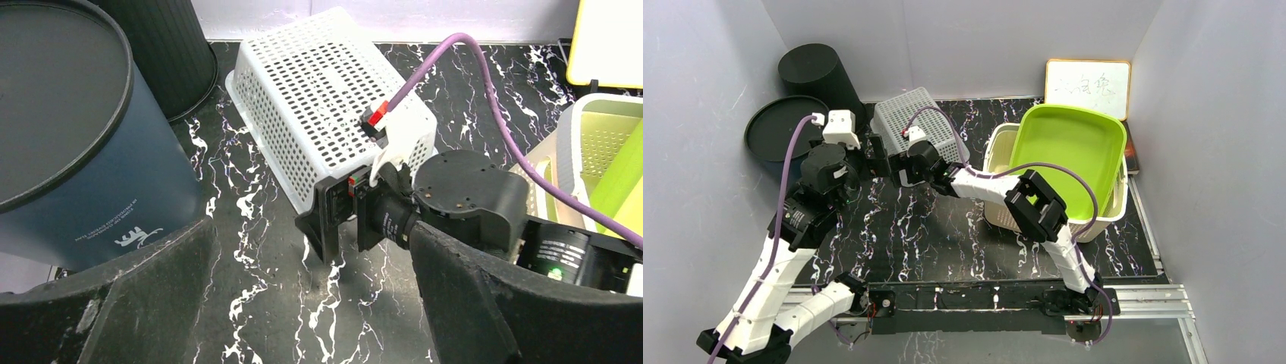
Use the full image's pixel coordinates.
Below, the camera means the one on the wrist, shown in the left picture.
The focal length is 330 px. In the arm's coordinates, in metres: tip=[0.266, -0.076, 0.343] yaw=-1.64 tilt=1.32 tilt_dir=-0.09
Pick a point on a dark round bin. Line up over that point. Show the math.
Dark round bin: pixel (68, 137)
Going straight down, the gripper lands at: (295, 304)
Error right in the picture ≈ -0.185 m
Error up in the picture ≈ 0.094 m
Picture right, in the arm's axes = (cos(yaw), sin(yaw)) = (cos(-1.64), sin(-1.64)) = (-0.069, -0.998)
Picture up, in the arm's axes = (-sin(yaw), cos(yaw)) = (0.998, -0.069)
Move = error right × picture right + error up × picture up = -0.185 × (-0.069, -0.998) + 0.094 × (0.998, -0.069) = (0.107, 0.178) m
Goal = tip + move = (0.266, -0.076) + (0.107, 0.178) = (0.373, 0.102) m
Distance to move = √(0.107² + 0.178²) = 0.208 m
Lined up before the move (within 0.02 m)? 0.208 ≥ 0.02, so no
